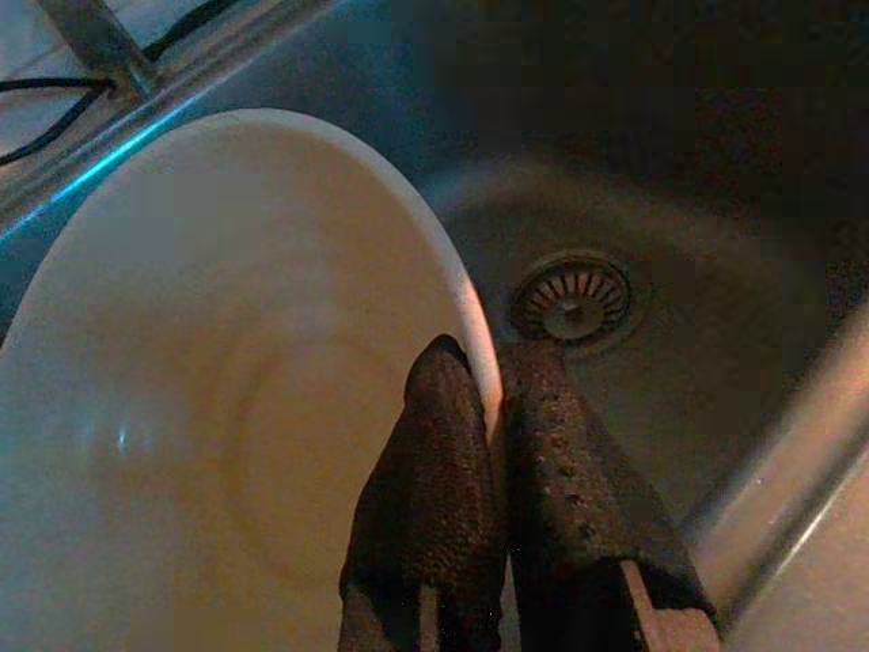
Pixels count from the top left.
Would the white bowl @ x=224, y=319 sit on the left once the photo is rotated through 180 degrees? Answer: no
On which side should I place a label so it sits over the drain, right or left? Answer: right
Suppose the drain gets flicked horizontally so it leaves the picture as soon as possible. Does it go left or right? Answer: right
